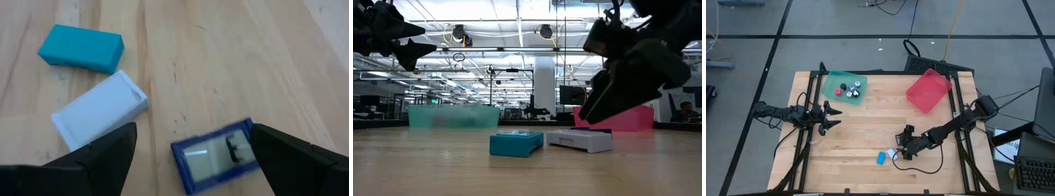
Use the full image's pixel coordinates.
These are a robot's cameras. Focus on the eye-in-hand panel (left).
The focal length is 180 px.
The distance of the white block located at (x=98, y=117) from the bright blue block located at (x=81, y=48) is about 6.4 centimetres.
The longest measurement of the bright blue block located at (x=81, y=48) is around 6.4 centimetres.
